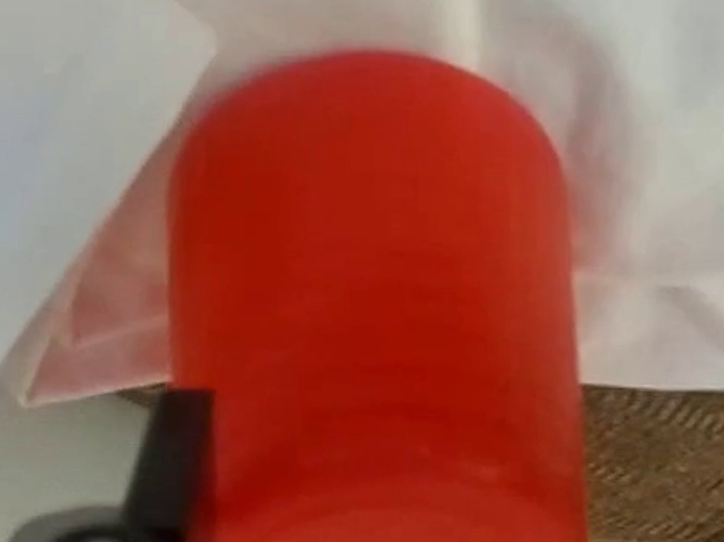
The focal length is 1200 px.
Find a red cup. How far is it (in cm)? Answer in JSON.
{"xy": [372, 234], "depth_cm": 17.8}
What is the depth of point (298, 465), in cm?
16.1
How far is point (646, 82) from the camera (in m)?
0.215
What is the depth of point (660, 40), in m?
0.212
